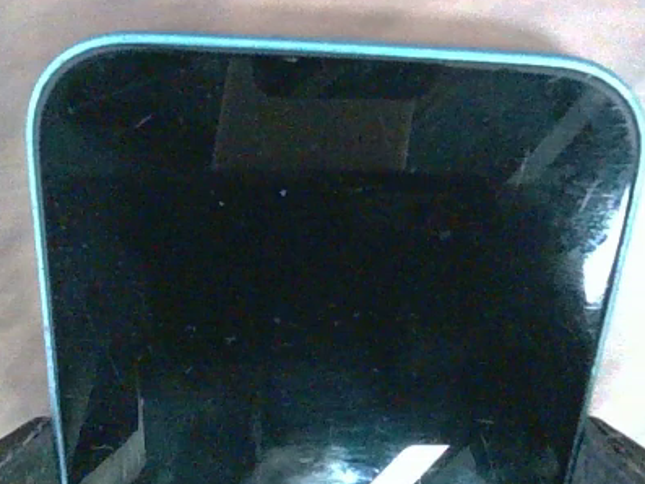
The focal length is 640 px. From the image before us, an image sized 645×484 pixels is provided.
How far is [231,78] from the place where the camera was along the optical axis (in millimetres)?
71

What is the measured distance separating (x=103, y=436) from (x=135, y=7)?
0.187 feet

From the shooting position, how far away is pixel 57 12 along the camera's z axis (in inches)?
2.94

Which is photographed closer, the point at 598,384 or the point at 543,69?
the point at 543,69

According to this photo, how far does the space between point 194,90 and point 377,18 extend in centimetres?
2.3

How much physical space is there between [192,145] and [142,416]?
0.126ft

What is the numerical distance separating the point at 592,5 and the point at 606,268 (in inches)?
1.25

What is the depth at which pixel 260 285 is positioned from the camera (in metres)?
0.080

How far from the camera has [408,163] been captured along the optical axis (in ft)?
0.243

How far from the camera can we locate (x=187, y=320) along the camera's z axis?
8.1 centimetres

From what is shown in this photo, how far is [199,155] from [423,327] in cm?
3.5

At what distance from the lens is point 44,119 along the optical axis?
2.87 inches

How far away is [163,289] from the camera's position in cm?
8.0

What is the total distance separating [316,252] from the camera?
0.256ft

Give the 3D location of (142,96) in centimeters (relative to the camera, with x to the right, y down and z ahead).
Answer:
(-2.1, -1.7, 7.1)

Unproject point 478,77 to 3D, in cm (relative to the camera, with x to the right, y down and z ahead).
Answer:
(1.8, -1.9, 7.1)

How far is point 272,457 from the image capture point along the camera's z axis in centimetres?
8.8

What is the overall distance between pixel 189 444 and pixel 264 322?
0.021 m

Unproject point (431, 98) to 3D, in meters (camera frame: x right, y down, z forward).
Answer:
(0.012, -0.016, 0.072)
